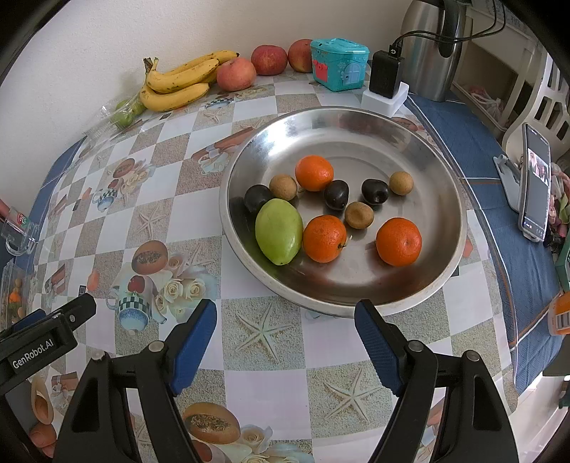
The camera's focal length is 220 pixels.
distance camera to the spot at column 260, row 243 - 16.7 centimeters
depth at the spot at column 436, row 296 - 15.6 centimeters
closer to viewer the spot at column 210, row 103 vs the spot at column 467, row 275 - The spot at column 467, row 275
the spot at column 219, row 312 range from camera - 17.3 centimeters
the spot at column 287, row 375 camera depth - 14.7 centimeters
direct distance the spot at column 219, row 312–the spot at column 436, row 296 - 19.1 centimeters
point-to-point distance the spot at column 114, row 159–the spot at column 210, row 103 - 20.8 centimeters
